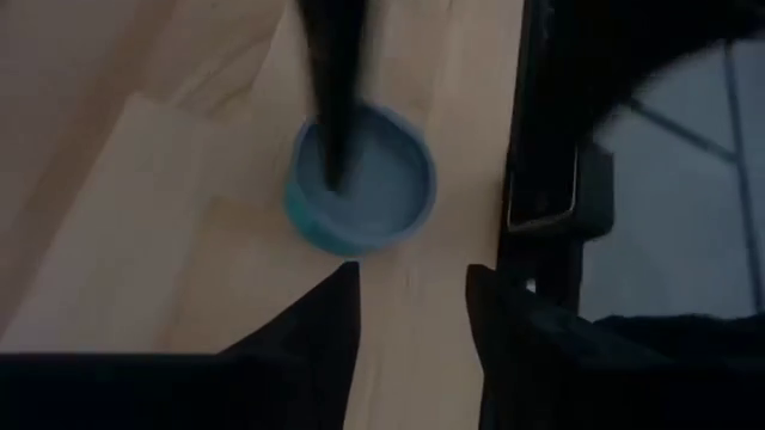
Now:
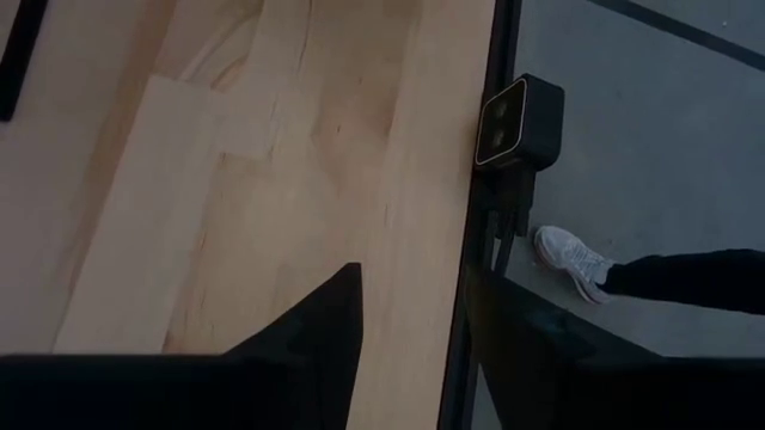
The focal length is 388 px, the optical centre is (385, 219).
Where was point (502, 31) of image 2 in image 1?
[525, 87]
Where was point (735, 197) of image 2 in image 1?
[682, 260]
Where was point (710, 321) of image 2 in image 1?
hidden
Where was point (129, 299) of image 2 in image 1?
hidden
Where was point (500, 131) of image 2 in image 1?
[542, 195]
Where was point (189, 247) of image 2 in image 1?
[158, 319]
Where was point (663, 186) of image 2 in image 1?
[620, 247]
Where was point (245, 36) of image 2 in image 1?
[252, 61]
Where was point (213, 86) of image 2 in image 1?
[208, 115]
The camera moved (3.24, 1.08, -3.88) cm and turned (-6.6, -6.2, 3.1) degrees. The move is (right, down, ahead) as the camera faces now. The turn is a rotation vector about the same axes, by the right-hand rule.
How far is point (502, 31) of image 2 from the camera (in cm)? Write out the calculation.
Match in image 1: (525, 87)
Lens distortion: small
Corrected for the turn = (525, 87) rotated by (6.6, 6.2, -3.1) degrees = (574, 18)
Parallax in x = 574 − 502 = 72 px
Pixels from centre = 574 − 385 = 189 px
Depth = (focal length × move right − pixels from centre × move ahead) / parallax = (388 × 3.24 − 189 × (-3.88)) / 72 = (1257.12 − (-733.32)) / 72 = 1990.44 / 72 = 27.6 cm
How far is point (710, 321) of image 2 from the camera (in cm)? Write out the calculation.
Match in image 1: hidden, so can't triangulate
Depth by eye ≈ 129.8 cm
